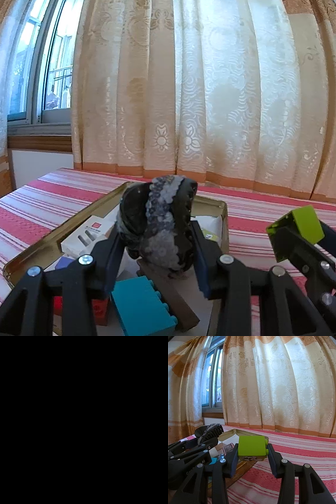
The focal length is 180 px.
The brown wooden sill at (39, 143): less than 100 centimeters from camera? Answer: Yes.
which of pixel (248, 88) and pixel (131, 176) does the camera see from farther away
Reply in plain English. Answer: Farther: pixel (131, 176)
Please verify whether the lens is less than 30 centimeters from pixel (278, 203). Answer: No.
